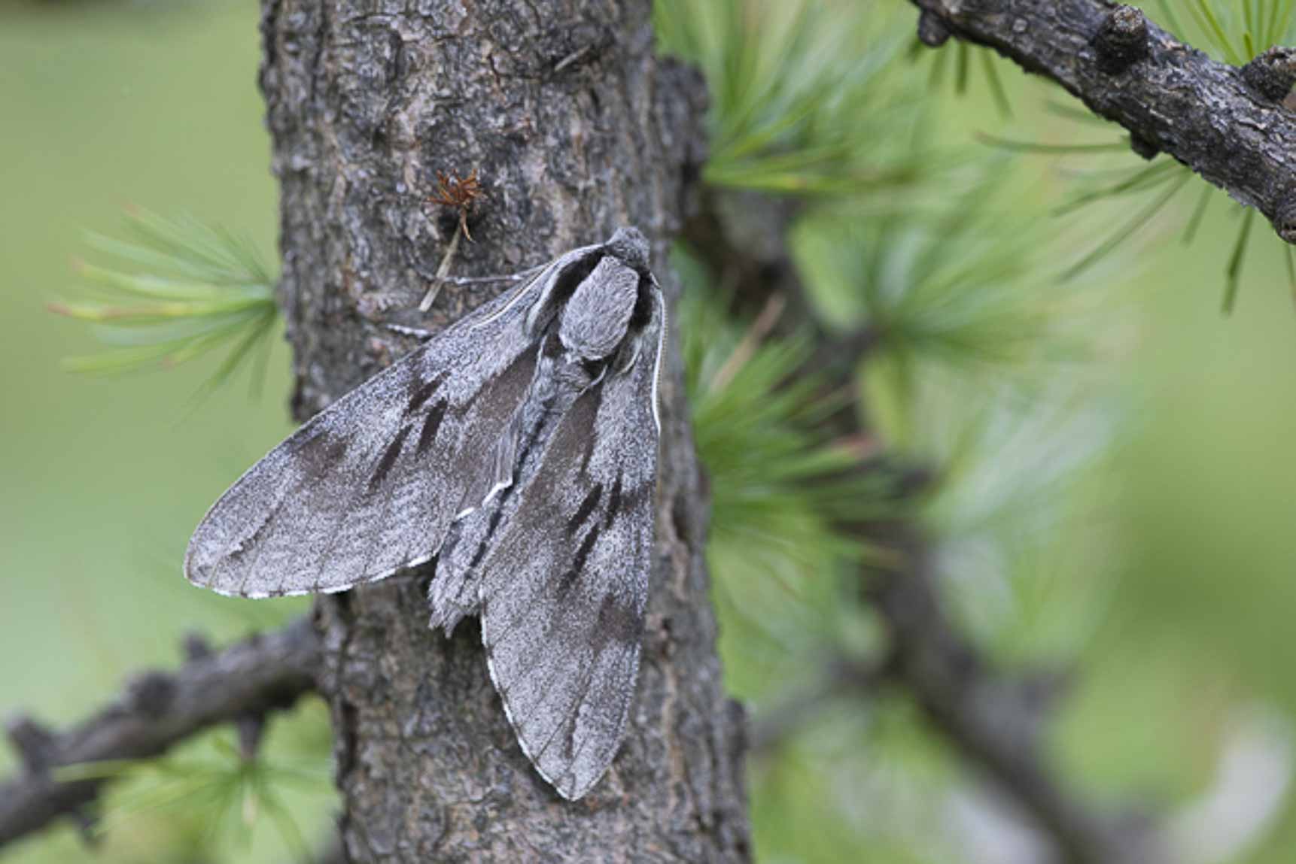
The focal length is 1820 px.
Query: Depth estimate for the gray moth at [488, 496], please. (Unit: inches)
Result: around 5.6 inches
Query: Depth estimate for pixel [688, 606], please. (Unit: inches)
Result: around 5.7 inches
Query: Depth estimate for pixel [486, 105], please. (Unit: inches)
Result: around 5.4 inches
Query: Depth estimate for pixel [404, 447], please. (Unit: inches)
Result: around 5.7 inches
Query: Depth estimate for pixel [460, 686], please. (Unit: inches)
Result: around 5.4 inches
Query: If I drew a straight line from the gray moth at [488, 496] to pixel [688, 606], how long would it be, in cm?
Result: around 1.8 centimetres
